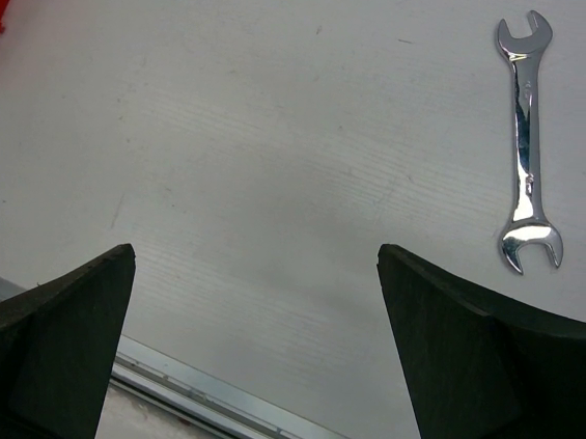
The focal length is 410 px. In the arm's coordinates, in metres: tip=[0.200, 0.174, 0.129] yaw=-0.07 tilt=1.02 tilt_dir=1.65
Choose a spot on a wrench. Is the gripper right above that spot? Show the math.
Wrench: pixel (529, 226)
Where the gripper would land: (304, 257)
Error right in the image ≈ 0.143 m
Error up in the image ≈ 0.017 m
Image right, in the arm's axes = (cos(yaw), sin(yaw)) = (cos(-0.07), sin(-0.07)) = (0.998, -0.070)
Image up, in the arm's axes = (-sin(yaw), cos(yaw)) = (0.070, 0.998)
Move = error right * image right + error up * image up = 0.143 * (0.998, -0.070) + 0.017 * (0.070, 0.998) = (0.144, 0.007) m
Goal = tip + move = (0.200, 0.174) + (0.144, 0.007) = (0.344, 0.181) m
Distance to move = sqrt(0.144^2 + 0.007^2) = 0.144 m
Lined up (within 0.02 m)? 0.144 >= 0.02, so no
